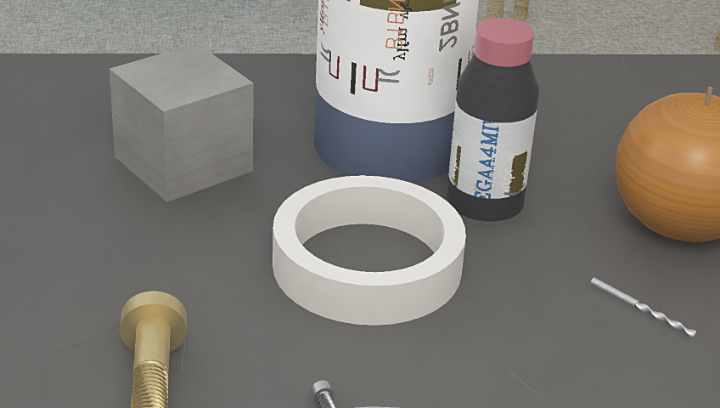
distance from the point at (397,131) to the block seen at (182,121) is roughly 0.118 m
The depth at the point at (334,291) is 0.646 m.
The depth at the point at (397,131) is 0.741 m.
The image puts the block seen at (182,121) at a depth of 0.714 m.
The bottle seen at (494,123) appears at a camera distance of 0.700 m.
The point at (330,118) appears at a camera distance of 0.756 m.
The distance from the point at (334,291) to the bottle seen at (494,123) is 0.129 m.
